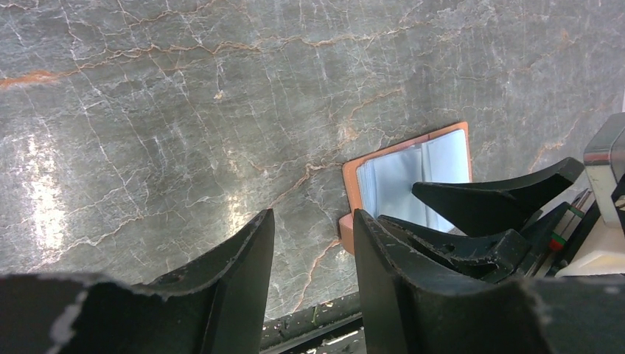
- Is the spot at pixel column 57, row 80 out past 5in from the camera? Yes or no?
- Yes
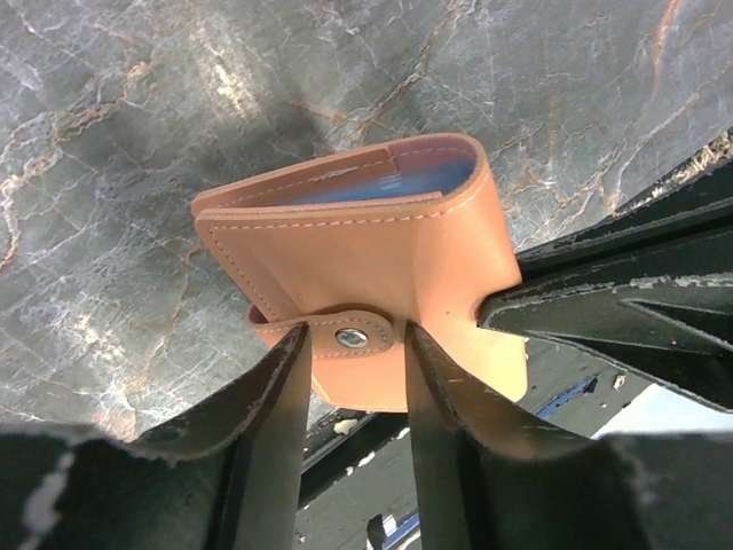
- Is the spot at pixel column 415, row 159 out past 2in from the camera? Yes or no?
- Yes
